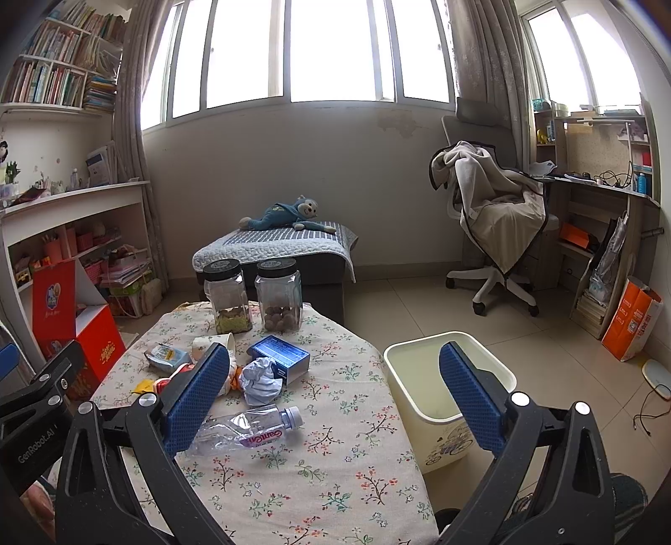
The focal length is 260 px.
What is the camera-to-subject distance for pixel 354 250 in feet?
4.897

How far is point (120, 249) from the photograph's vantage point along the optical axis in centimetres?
103.4

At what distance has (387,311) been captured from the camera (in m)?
1.182

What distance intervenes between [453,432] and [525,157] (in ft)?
5.093

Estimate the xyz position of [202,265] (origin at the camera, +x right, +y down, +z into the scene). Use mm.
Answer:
(-486, -33, 854)

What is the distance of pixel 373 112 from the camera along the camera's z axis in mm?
1225

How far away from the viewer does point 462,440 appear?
390mm

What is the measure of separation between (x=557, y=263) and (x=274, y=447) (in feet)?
5.881

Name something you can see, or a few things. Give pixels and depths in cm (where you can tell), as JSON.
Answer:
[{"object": "office chair", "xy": [479, 131], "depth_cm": 116.4}, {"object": "low bed", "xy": [273, 252]}, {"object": "cream waste bin", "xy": [418, 381], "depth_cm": 54.8}, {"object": "blue box", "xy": [279, 356], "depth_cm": 44.4}, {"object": "crumpled white paper ball", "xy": [260, 377], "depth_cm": 39.6}, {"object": "empty clear plastic bottle", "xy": [248, 428]}]

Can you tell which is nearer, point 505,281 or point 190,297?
point 505,281

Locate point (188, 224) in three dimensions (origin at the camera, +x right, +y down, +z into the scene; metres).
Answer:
(-0.880, -0.297, 1.347)

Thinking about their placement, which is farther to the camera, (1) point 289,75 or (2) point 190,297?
(2) point 190,297

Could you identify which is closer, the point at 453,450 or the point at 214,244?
the point at 453,450

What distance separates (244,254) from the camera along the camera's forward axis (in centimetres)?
85.2

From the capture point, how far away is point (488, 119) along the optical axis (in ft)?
3.739

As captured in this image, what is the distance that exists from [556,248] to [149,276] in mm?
2465

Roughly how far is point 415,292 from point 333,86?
1261 millimetres

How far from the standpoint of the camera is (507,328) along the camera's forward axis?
95.0cm
